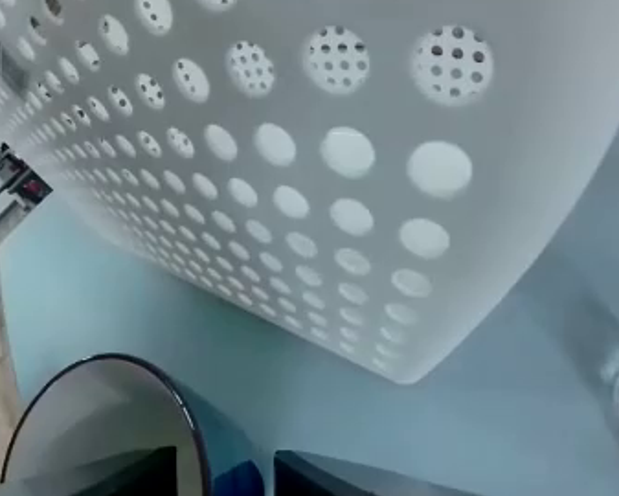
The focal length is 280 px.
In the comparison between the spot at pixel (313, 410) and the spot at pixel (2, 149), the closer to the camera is the spot at pixel (313, 410).
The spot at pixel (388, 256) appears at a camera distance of 78 mm.
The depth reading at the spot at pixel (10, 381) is 781 mm.
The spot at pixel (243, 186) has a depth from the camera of 83 mm.
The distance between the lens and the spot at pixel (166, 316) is 187 mm.
